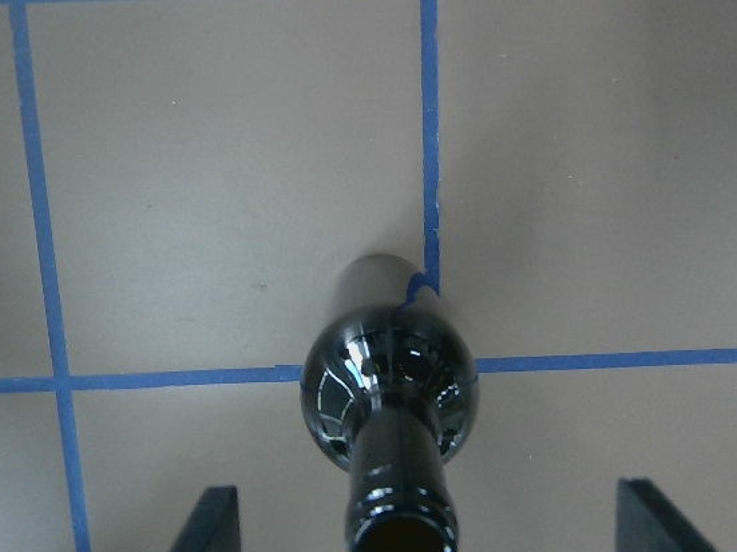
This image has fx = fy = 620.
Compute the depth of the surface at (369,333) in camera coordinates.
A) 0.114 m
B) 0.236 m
B
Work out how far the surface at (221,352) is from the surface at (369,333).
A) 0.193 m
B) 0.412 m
A
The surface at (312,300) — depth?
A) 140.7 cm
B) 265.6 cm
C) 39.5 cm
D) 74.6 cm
C
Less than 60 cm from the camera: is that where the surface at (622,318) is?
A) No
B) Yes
B
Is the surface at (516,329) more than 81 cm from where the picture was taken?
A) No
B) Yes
A
